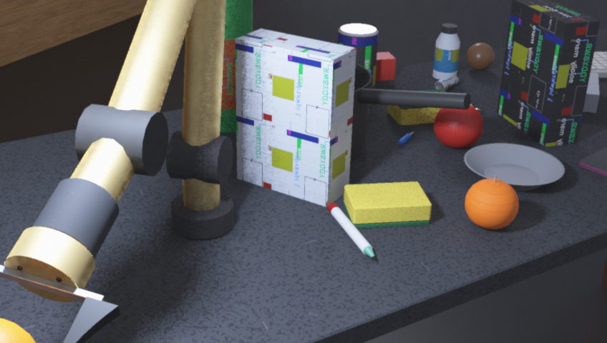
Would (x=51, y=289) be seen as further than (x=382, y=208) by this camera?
No

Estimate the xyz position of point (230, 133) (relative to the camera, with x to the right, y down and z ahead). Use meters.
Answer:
(-0.118, -0.061, 1.291)

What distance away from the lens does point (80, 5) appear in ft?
14.787

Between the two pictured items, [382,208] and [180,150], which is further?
[382,208]

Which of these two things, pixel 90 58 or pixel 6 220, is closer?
pixel 6 220

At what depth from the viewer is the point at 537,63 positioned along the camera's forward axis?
4.151 feet

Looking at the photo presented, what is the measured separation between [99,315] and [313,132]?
1.587 feet

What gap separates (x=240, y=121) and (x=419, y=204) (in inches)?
10.79

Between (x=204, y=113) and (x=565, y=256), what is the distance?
487mm

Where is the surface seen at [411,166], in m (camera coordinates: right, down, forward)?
(0.162, -0.008, 1.197)

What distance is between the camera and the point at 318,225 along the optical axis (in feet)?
3.380

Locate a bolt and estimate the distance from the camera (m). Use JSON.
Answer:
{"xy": [446, 83], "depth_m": 1.473}

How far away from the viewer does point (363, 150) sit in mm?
1233

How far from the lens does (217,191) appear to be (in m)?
0.992

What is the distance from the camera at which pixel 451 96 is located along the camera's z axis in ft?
3.517

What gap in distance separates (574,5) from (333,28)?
1833 mm

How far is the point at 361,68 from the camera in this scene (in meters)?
1.254

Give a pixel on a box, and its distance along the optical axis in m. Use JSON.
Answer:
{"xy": [294, 114], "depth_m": 1.046}

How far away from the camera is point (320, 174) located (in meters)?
1.060
